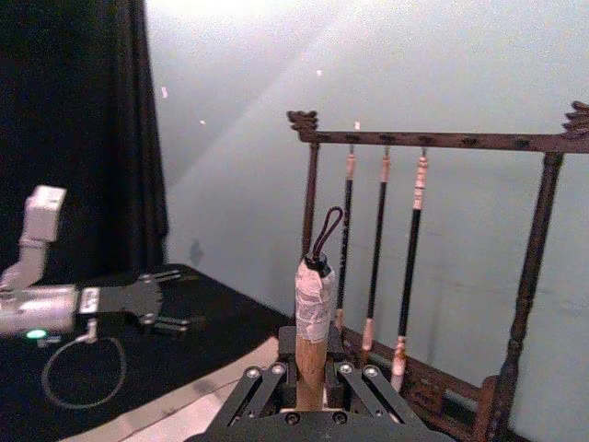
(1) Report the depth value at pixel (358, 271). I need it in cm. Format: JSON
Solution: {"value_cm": 58.2}
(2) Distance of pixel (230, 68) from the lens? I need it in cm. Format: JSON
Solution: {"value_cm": 74.2}
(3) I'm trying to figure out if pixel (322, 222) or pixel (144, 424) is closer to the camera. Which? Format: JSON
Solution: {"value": "pixel (144, 424)"}
